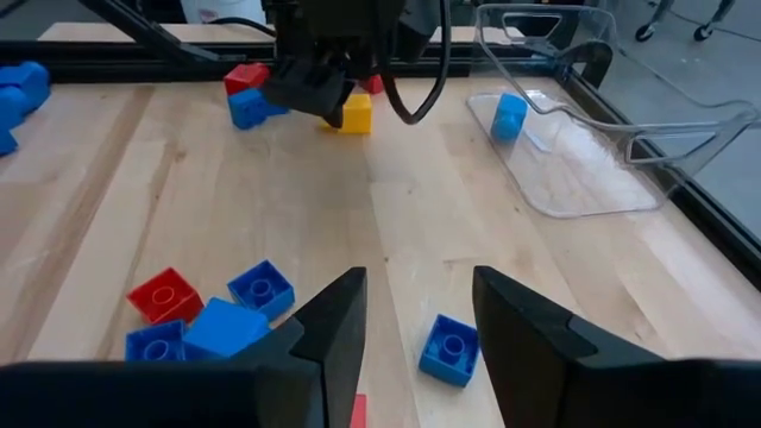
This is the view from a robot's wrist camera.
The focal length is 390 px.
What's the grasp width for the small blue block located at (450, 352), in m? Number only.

0.032

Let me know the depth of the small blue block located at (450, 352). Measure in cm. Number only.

23.5

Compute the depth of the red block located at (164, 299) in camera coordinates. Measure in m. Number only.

0.255

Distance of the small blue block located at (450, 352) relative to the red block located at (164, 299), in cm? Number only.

19.0

